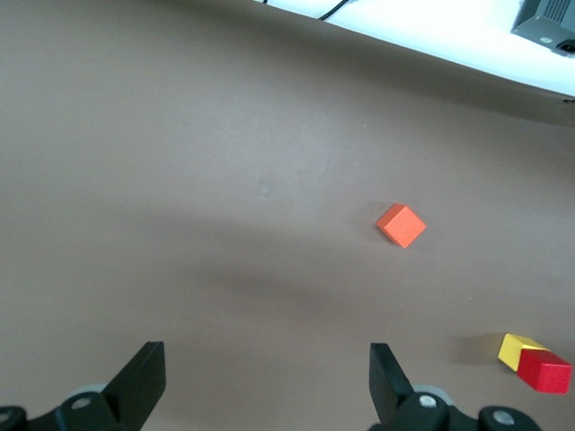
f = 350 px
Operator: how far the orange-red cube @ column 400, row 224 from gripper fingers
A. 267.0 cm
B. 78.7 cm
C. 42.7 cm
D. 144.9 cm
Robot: C
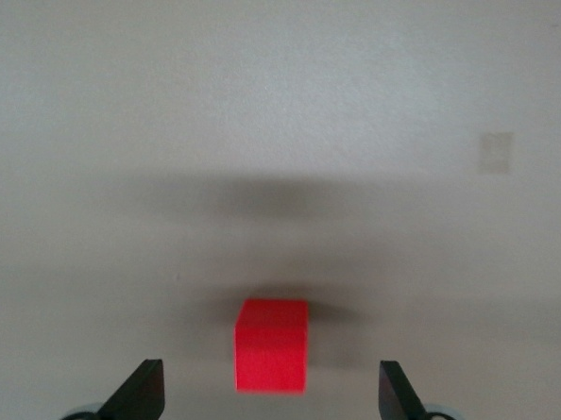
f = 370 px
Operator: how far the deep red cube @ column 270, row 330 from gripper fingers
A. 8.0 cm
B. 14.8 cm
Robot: A
